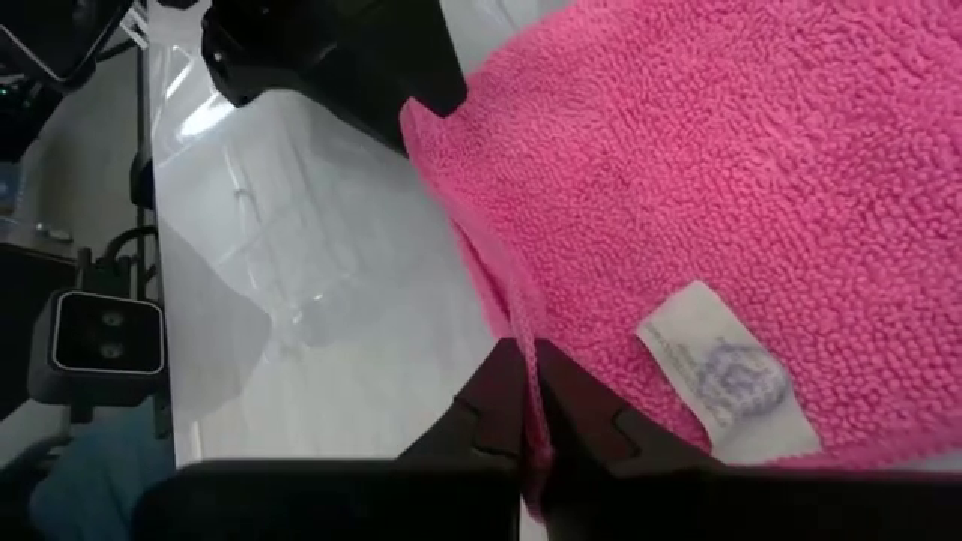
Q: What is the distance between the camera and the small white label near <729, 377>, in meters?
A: 0.119 meters
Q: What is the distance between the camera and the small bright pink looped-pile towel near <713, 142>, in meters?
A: 0.140 meters
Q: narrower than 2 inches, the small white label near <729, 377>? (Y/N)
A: Y
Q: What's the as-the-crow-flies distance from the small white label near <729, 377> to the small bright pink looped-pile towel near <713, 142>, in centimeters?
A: 6.8 centimeters
